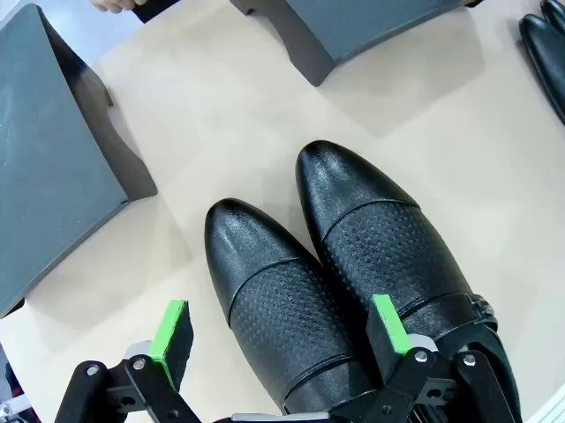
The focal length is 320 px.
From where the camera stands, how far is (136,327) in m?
0.258

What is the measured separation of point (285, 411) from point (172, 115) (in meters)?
0.263

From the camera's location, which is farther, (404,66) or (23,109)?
(404,66)

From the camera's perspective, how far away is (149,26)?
0.987 ft

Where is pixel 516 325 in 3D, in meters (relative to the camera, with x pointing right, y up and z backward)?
(0.214, -0.099, -0.223)

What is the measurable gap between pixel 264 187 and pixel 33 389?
369 mm

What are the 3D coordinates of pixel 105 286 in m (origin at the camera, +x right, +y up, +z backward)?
(-0.166, -0.066, -0.265)

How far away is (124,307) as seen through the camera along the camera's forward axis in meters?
0.261

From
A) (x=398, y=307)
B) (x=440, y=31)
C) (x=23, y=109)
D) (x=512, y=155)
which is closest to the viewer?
(x=398, y=307)

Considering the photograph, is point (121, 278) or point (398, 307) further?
point (121, 278)

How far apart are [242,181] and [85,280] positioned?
0.603 feet

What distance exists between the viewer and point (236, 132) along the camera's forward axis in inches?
10.65

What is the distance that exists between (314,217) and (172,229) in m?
0.126

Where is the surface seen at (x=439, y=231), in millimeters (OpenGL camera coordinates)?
(130, -12, -243)

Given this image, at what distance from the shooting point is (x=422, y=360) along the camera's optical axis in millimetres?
89

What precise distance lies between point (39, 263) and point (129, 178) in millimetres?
104

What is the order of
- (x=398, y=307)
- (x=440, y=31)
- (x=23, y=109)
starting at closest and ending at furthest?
(x=398, y=307) < (x=23, y=109) < (x=440, y=31)

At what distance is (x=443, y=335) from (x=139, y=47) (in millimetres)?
383

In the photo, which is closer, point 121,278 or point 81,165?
point 81,165

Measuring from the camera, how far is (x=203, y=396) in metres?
0.244

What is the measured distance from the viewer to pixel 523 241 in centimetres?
23.3

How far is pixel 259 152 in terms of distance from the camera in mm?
266

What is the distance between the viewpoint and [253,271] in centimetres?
20.7
